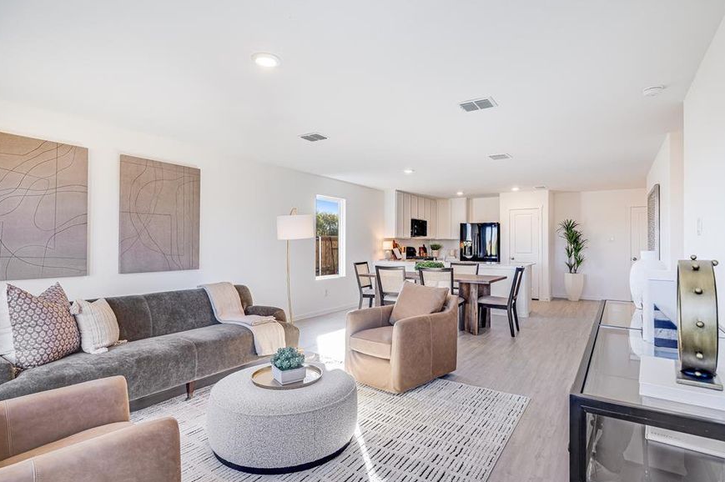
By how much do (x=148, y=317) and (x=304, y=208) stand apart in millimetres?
3164

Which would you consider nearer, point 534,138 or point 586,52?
point 586,52

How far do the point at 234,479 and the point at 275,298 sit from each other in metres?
3.66

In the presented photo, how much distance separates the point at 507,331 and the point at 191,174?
4.66m

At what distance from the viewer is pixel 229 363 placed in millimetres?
3359

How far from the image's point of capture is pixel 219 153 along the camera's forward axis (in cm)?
486

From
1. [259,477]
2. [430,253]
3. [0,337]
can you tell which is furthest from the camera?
[430,253]

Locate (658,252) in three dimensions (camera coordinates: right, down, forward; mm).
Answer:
(3538, 135, 4505)

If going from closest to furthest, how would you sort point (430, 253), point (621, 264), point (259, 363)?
point (259, 363) → point (621, 264) → point (430, 253)

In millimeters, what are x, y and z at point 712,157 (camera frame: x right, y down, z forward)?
(1940, -464, 2089)

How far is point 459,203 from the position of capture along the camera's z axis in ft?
32.2

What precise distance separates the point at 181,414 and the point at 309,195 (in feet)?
13.4

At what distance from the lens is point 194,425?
2616 millimetres

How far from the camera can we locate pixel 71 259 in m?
3.47

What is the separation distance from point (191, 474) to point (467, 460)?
1.54 meters

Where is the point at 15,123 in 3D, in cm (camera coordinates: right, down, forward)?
(-288, -97, 319)

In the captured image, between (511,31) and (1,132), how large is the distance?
3887mm

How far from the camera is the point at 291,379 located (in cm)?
235

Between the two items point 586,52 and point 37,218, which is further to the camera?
point 37,218

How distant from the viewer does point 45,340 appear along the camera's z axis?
2.57 metres

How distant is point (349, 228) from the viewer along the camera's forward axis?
287 inches

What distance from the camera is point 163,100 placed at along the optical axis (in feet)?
10.3

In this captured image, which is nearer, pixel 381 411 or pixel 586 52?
pixel 586 52
